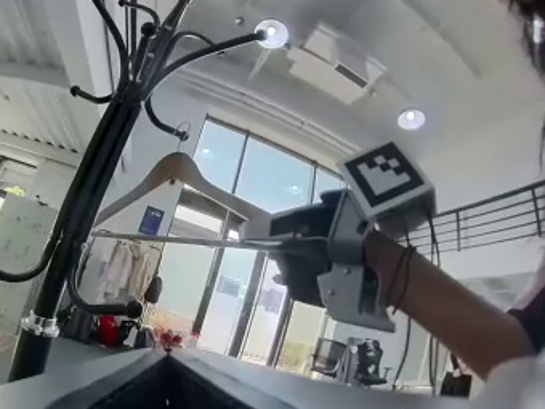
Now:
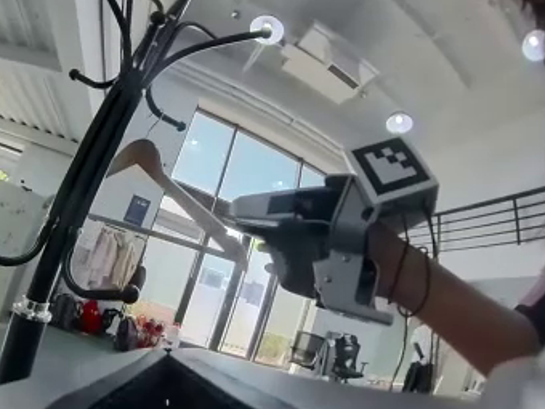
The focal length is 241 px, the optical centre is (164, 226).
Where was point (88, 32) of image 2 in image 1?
[94, 48]
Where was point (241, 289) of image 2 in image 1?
[259, 297]
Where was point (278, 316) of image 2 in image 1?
[297, 324]
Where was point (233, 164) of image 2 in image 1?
[246, 171]
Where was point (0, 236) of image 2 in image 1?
[17, 250]
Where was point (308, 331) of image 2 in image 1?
[329, 337]
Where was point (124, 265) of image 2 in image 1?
[140, 276]
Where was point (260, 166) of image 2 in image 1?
[273, 171]
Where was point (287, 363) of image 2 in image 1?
[308, 371]
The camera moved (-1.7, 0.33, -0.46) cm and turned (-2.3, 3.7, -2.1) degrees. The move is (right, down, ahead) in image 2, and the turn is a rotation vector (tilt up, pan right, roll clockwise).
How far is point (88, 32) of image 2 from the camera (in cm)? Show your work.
Match in image 1: (94, 48)
Lens distortion: too large to triangulate
Depth by eye ≈ 146.4 cm
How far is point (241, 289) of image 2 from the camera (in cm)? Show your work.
Match in image 1: (259, 297)
Lens distortion: too large to triangulate
Depth by eye ≈ 419.6 cm
